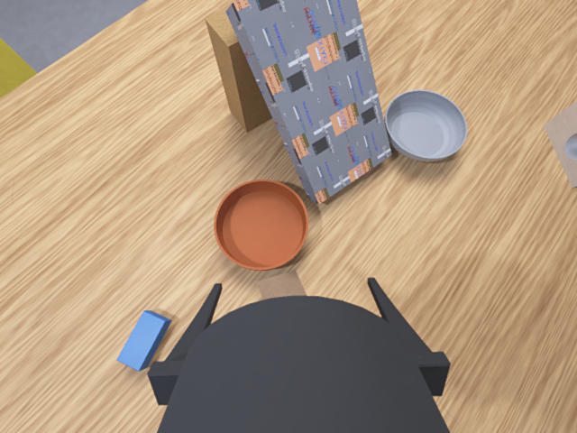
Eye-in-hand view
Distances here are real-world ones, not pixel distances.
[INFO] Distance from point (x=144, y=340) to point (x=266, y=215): 0.17 metres
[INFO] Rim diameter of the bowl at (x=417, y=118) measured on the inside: 0.09 metres
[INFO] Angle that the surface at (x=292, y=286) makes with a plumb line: 42°
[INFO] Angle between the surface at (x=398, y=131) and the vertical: 90°
